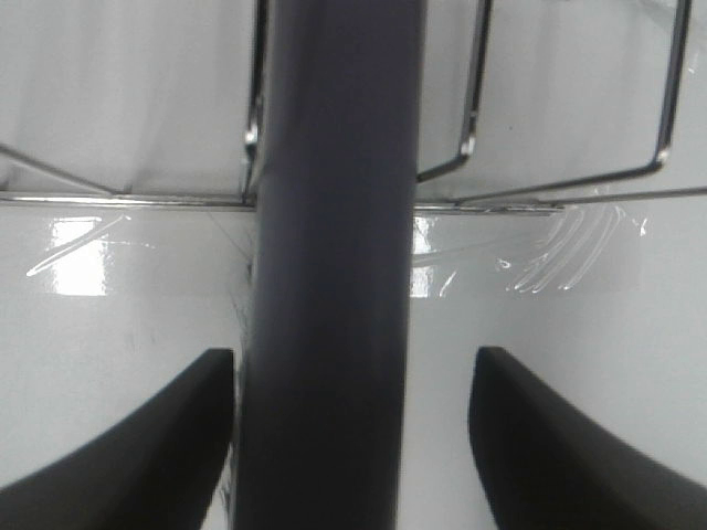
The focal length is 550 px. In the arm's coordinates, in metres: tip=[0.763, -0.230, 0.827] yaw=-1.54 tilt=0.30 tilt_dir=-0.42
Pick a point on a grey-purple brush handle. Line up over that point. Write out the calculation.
Grey-purple brush handle: at (331, 199)
Spot straight below the gripper: (354, 389)
Gap right in the image ≈ -0.008 m
Gap up in the image ≈ 0.041 m
Image right, in the arm's axes = (cos(yaw), sin(yaw)) = (cos(-1.54), sin(-1.54)) = (0.031, -1.000)
Image up, in the arm's axes = (-sin(yaw), cos(yaw)) = (1.000, 0.031)
Move = gap right * image right + gap up * image up = -0.008 * (0.031, -1.000) + 0.041 * (1.000, 0.031) = (0.041, 0.009) m
Goal = tip + move = (0.763, -0.230) + (0.041, 0.009) = (0.804, -0.221) m
Distance to move = sqrt(0.041^2 + 0.009^2) = 0.042 m
Lined up before the move (within 0.02 m)? 0.042 >= 0.02, so no
